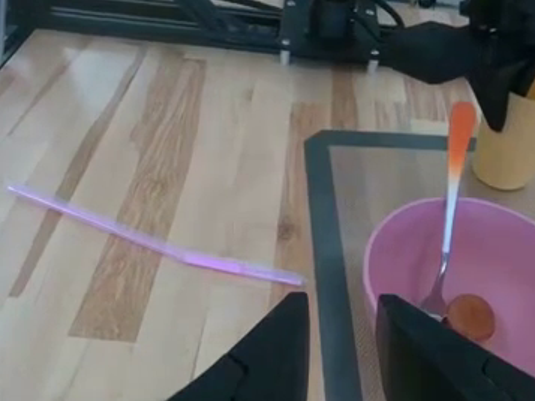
### Check whether the orange-handled fork seen at (465, 112) sits less than 0.5 m away from the jaw tips.
yes

### How far ahead of the fingertips, along the approach axis, is the yellow cup seen at (511, 151) (m)?
0.331

### What is the fingertip distance to the pink bowl seen at (514, 265) (m)?
0.283

### Do I correct left or right to get aligned with the yellow cup seen at (511, 151)?
right

